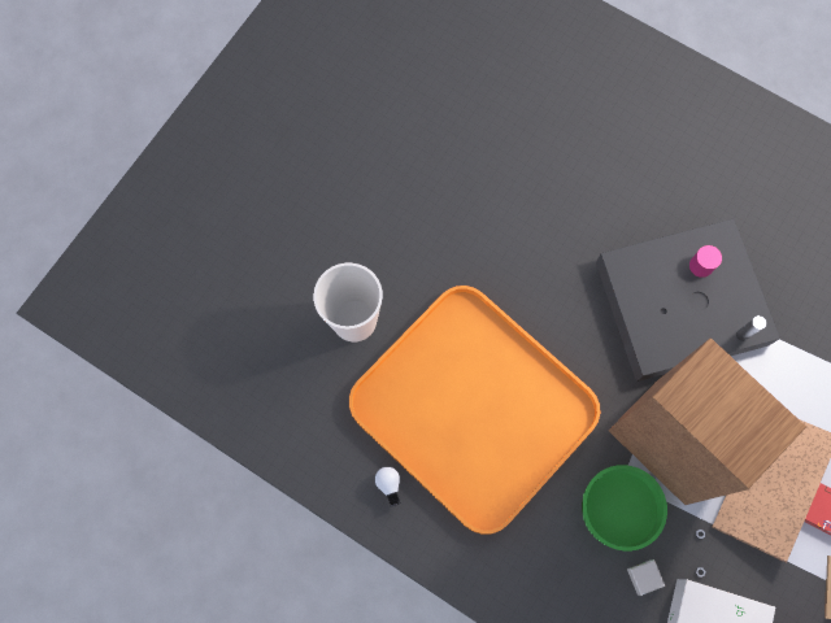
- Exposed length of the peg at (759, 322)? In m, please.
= 0.058
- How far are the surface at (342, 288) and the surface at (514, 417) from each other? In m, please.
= 0.255
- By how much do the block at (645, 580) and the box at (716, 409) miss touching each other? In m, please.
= 0.075
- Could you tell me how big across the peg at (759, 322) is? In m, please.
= 0.015
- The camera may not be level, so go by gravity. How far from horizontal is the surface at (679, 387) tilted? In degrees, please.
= 0
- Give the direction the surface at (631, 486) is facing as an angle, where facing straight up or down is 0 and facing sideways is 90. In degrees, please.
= 0
